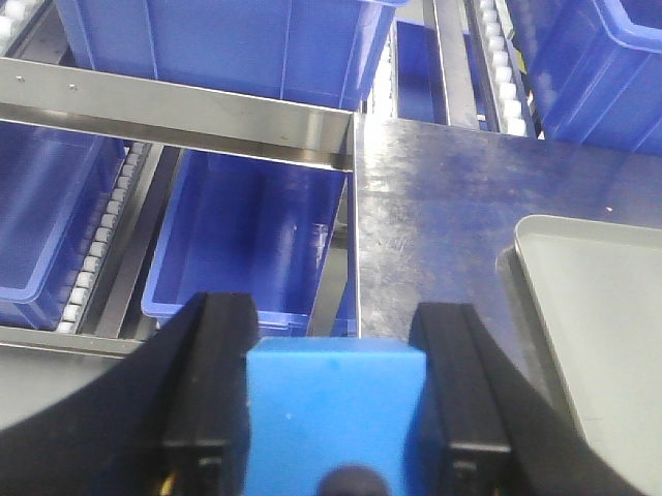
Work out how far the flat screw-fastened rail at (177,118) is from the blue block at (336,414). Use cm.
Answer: 54 centimetres
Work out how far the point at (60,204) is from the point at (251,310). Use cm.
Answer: 107 centimetres
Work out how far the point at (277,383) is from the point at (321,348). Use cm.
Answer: 1 centimetre
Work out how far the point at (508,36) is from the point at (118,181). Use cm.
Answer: 84 centimetres
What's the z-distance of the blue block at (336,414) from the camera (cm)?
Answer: 9 centimetres
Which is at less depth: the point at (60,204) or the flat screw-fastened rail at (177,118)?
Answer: The flat screw-fastened rail at (177,118)
